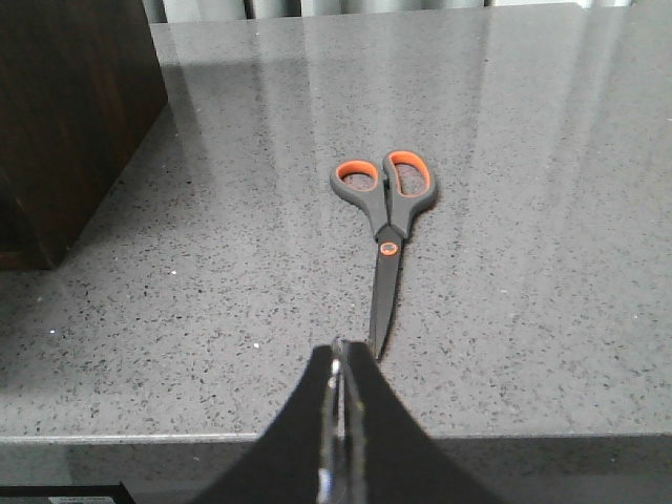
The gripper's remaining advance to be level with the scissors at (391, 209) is 24.0 cm.
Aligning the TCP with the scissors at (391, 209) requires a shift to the right.
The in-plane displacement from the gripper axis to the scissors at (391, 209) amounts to 3.8 cm to the right and 3.3 cm down.
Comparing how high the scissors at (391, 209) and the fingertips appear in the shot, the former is higher.
